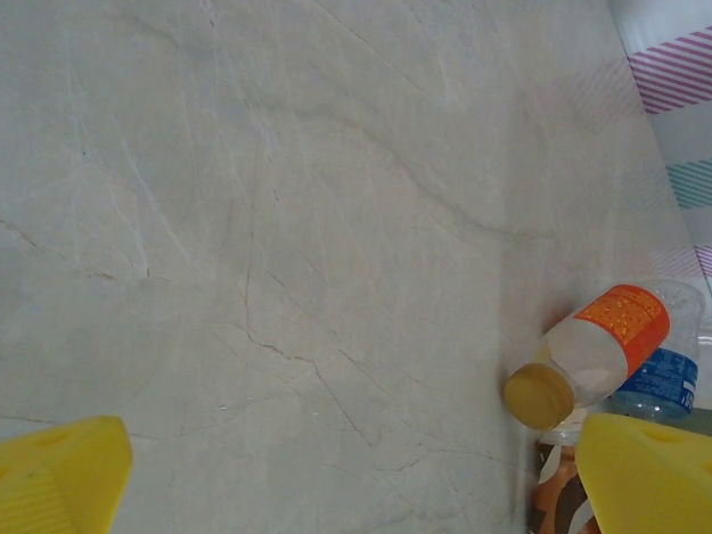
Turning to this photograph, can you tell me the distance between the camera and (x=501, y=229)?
0.311 m

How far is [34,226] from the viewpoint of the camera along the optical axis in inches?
5.31

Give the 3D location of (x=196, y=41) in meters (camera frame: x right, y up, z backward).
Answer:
(-0.061, 0.087, -0.171)

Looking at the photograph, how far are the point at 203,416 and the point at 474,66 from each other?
264 millimetres

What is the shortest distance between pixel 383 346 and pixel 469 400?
0.087 m

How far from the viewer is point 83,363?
0.468 ft

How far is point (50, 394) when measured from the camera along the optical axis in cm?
13.6

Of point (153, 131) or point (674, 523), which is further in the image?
point (153, 131)

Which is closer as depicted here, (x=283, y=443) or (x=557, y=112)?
(x=283, y=443)

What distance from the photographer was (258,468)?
0.183 meters

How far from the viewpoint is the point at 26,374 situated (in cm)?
13.2

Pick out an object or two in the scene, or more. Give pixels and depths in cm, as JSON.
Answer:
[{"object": "orange-labelled bottle", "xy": [595, 352], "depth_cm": 31.5}, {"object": "blue-labelled bottle", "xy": [663, 386], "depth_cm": 38.7}]

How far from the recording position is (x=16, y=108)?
0.133 m

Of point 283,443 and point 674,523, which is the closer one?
point 674,523

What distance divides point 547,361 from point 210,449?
0.857 ft

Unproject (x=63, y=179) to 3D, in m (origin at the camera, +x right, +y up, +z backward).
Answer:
(-0.094, 0.028, -0.140)

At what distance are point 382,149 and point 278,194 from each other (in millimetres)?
70

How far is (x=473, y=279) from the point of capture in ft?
0.940
